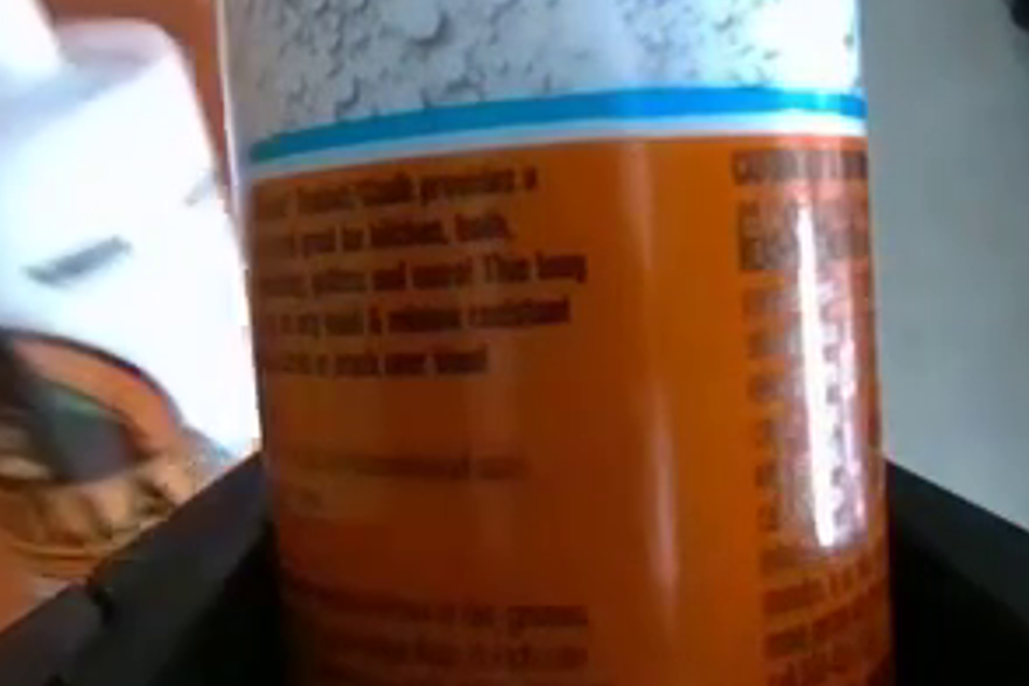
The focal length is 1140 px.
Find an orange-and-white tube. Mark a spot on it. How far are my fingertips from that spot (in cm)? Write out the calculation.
Where the fingertips would meet: pixel (576, 481), depth ~ 10.9 cm
Orange-and-white tube: pixel (533, 285), depth ~ 6.9 cm
Forward = object depth - fingertip depth = 6.9 - 10.9 = -4.0 cm
Right of the fingertips ~ -0.6 cm
Down from the fingertips ~ -1.9 cm
Straight-line distance = sqrt(forward**2 + right**2 + down**2) = sqrt((-4.0)**2 + (-0.6)**2 + (-1.9)**2) = 4.5 cm
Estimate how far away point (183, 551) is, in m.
0.08
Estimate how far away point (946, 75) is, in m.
2.07
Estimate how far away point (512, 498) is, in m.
0.07
